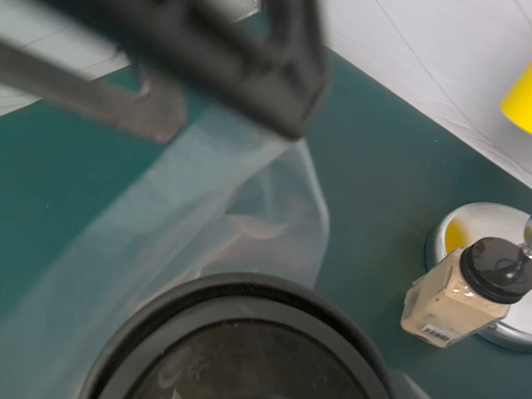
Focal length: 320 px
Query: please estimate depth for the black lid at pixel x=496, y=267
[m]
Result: 0.223 metres
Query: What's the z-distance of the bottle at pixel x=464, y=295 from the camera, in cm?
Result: 23.9 centimetres
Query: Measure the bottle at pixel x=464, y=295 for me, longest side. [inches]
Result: 4.3 inches
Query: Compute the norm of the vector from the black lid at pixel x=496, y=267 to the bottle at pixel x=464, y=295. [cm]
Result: 2.8 centimetres
